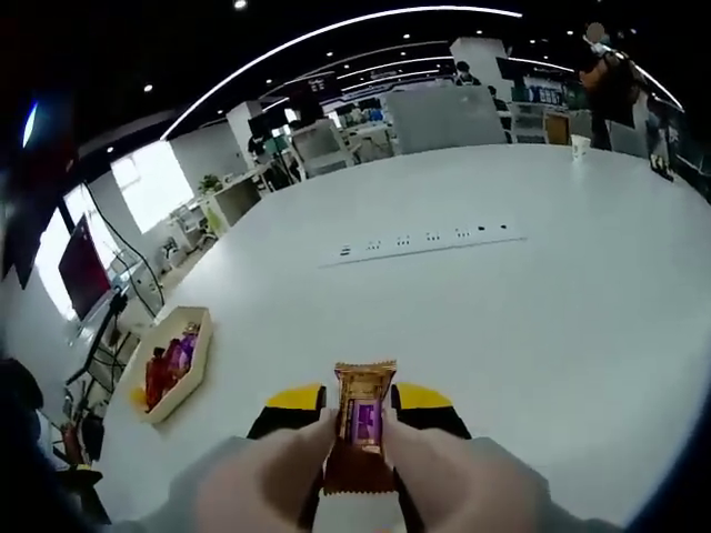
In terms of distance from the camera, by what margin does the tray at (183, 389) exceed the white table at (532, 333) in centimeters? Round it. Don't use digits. Four centimetres
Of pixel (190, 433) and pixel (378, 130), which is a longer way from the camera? Pixel (378, 130)
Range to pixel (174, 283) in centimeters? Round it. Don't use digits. Two hundred seventy-six centimetres
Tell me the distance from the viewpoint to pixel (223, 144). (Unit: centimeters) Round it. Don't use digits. Four hundred seventy-three centimetres
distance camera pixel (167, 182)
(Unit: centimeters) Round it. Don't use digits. Three hundred forty-three centimetres
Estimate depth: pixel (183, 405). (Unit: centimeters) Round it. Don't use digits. Nineteen centimetres
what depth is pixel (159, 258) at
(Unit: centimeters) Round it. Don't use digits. Three hundred thirty-six centimetres
